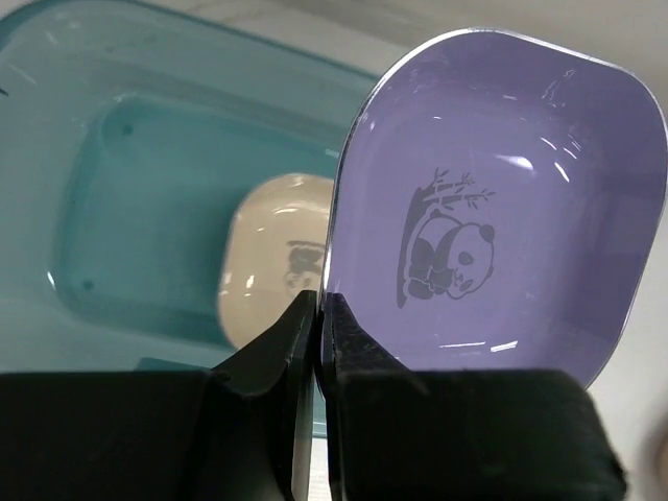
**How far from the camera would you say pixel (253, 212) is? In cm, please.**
Pixel (253, 212) appears at a camera distance of 29.0 centimetres.

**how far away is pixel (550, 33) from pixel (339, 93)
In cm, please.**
distance from pixel (339, 93) to pixel (550, 33) is roughly 20.9 centimetres

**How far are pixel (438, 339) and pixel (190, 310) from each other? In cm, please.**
A string stretched from pixel (438, 339) to pixel (190, 310) would measure 23.2 centimetres.

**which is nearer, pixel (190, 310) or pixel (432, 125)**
Of pixel (190, 310) and pixel (432, 125), nearest the camera position is pixel (432, 125).

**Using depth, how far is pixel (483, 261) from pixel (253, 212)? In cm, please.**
The segment joining pixel (483, 261) and pixel (253, 212) has a length of 17.7 centimetres.

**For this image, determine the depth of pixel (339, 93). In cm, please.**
The distance between the lens and pixel (339, 93) is 36.5 centimetres.

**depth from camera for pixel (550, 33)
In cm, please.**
From where the picture was taken, pixel (550, 33) is about 38.0 centimetres away.

